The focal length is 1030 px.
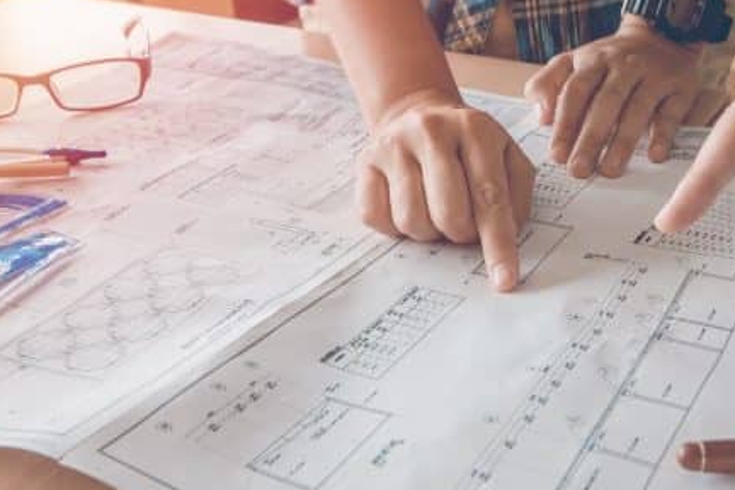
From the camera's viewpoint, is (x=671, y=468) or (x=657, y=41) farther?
(x=657, y=41)

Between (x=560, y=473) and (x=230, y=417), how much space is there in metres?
0.13

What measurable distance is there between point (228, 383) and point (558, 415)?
0.44 feet

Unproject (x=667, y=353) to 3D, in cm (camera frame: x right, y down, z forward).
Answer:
(12, 4, 41)

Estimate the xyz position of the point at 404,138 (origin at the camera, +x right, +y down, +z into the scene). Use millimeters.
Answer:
(20, -58, 563)

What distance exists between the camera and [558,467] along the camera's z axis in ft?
1.17

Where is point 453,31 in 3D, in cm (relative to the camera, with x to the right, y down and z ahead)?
(7, -18, 86)

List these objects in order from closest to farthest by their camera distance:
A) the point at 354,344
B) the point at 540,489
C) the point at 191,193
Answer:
the point at 540,489 → the point at 354,344 → the point at 191,193

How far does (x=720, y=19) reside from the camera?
0.71 metres

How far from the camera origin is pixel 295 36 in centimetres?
88

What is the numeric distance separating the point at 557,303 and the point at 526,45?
431 millimetres

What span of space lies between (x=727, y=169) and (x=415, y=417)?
6.0 inches

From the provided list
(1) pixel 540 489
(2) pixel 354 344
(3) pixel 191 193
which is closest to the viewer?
(1) pixel 540 489

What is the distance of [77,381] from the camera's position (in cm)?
44

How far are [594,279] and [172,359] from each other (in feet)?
0.63

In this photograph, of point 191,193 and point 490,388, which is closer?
point 490,388

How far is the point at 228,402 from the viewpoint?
41 centimetres

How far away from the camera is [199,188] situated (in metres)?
0.61

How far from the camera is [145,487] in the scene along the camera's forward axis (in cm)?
38

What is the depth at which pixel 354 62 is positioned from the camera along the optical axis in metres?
0.66

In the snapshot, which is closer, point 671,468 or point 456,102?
point 671,468

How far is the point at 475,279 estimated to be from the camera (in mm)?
491

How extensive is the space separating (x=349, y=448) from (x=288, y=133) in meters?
0.34
